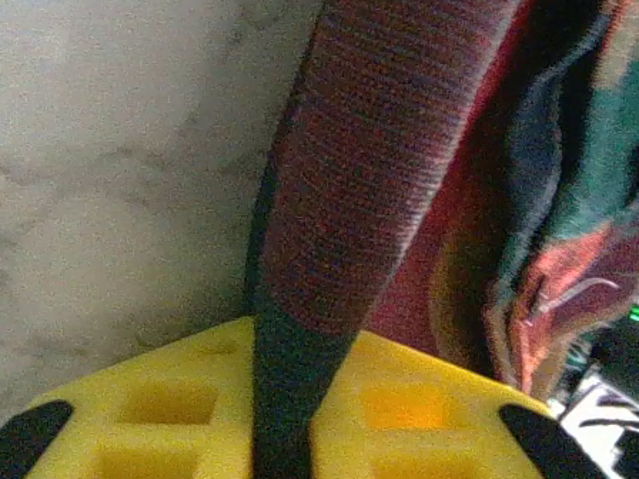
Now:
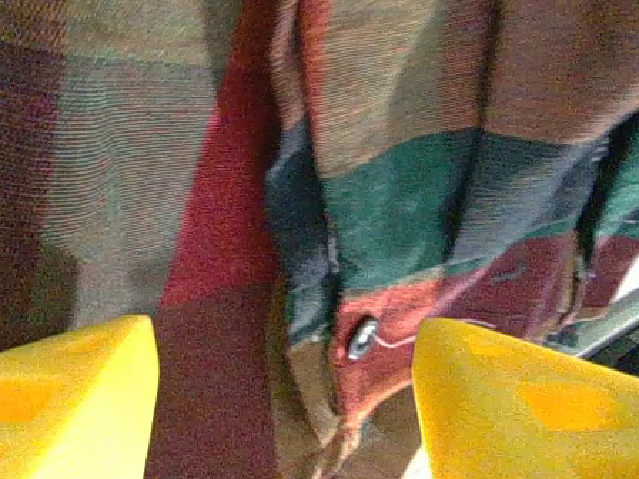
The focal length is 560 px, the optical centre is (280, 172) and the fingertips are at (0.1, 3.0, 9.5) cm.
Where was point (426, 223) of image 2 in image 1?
[623, 161]
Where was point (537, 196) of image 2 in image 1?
out of view
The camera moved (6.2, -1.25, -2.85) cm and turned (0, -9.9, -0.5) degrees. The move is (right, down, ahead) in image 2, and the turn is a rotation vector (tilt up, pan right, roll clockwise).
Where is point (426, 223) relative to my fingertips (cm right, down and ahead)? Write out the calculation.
Same point in image 1: (623, 161)
Lens distortion: small
With the camera's turn undone = (623, 161) rotated by (0, 9.9, 0.5) degrees = (774, 163)
Disparity in x = 774 - 426 = 348 px
Pixels from centre = 774 - 280 = 494 px
Depth = (focal length * move right - pixels from centre * move ahead) / disparity = (560 * 6.2 - 494 * (-2.85)) / 348 = (3472 - (-1407.9)) / 348 = 4879.9 / 348 = 14.0 cm
Right of the camera = (x - centre x) * depth / focal length = (426 - 280) * 14.0 / 560 = 3.6 cm
Down from the camera = (y - centre y) * depth / focal length = (223 - 172) * 14.0 / 560 = 1.3 cm
Offset = (right, down, depth) - fingertips = (3.6, 1.3, 14.0) - (0.1, 3.0, 9.5) = (3.5, -1.7, 4.5) cm
Is that point where the fingertips would close? no
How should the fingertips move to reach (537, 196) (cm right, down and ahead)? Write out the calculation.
Same point in image 1: out of view, so can't triangulate
Estimated depth ≈ 14.0 cm
Right of the camera = (x - centre x) * depth / focal length = (537 - 280) * 14.0 / 560 = 6.4 cm
Down from the camera = (y - centre y) * depth / focal length = (196 - 172) * 14.0 / 560 = 0.6 cm
Offset = (right, down, depth) - fingertips = (6.4, 0.6, 14.0) - (0.1, 3.0, 9.5) = (6.3, -2.4, 4.5) cm
Is that point where the fingertips would close? no
